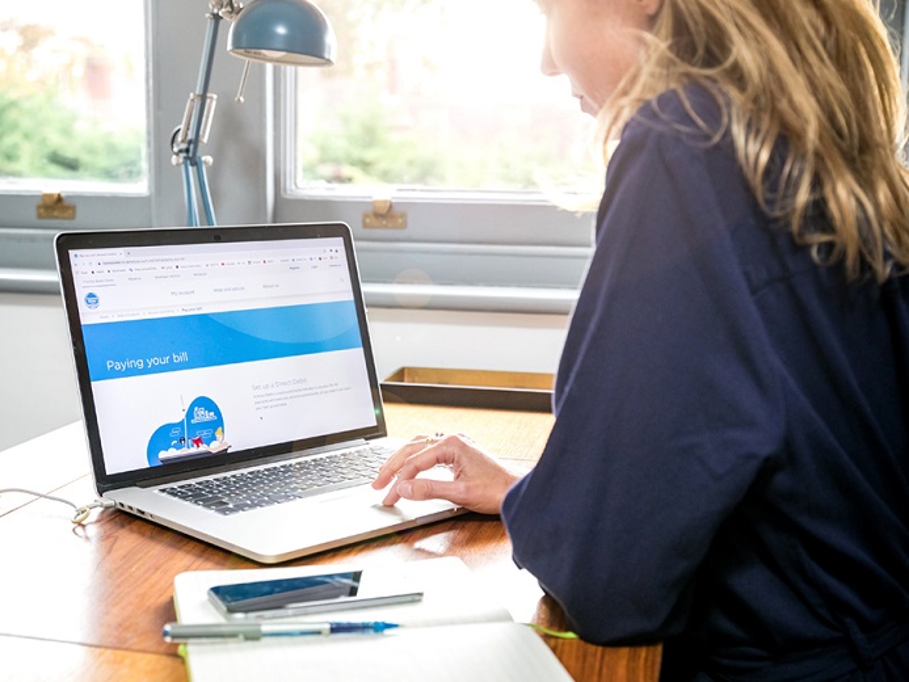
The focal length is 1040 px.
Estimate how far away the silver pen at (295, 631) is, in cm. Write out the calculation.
Edge pixels: (162, 633), (394, 629)
Actual size across the view ≈ 15.0 cm
Size in the image = √((394 - 162)² + (633 - 629)²) = 232 px
Distance = focal length × actual size / size in the image = 1040 × 15.0 / 232 = 67.2 cm
